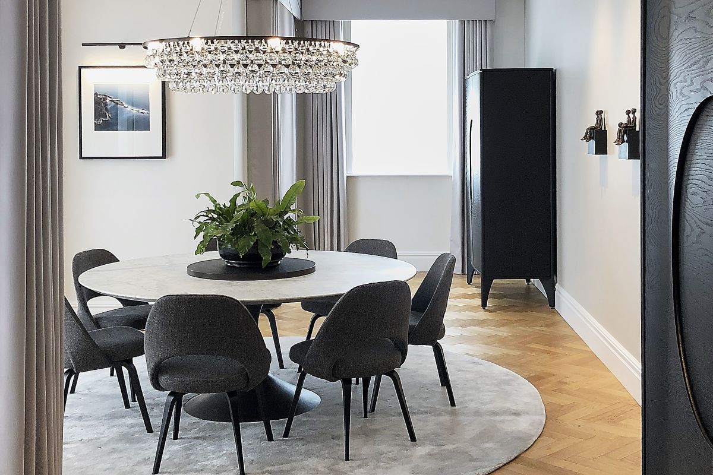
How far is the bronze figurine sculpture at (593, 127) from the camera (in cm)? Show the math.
Edge pixels: (603, 110), (585, 142)
Physical span ≈ 20.8 cm
Span in pixels = √((603 − 585)² + (142 − 110)²) = 37 px
Focal length ≈ 750 px
Depth = focal length × physical span ÷ span in pixels = 750 × 20.8 ÷ 37 = 421.6 cm
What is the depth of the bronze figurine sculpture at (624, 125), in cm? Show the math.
Edge pixels: (636, 109), (615, 145)
Physical span ≈ 20.1 cm
Span in pixels = √((636 − 615)² + (145 − 109)²) = 42 px
Depth = focal length × physical span ÷ span in pixels = 750 × 20.1 ÷ 42 = 358.9 cm
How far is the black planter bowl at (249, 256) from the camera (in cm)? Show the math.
Edge pixels: (220, 256), (286, 253)
Physical span ≈ 30.5 cm
Span in pixels = √((286 − 220)² + (256 − 253)²) = 66 px
Depth = focal length × physical span ÷ span in pixels = 750 × 30.5 ÷ 66 = 346.6 cm
